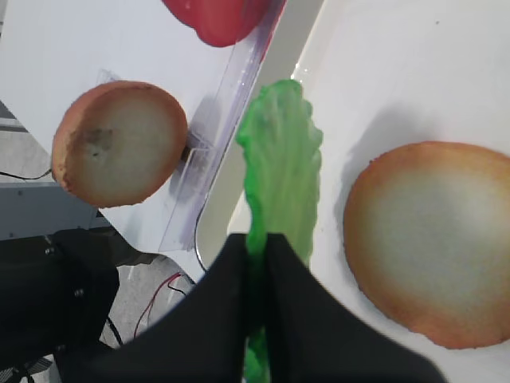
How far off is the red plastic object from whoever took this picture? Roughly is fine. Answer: 22 centimeters
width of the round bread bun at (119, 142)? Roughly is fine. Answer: 9 centimeters
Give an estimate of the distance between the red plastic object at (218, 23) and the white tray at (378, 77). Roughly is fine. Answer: 10 centimeters
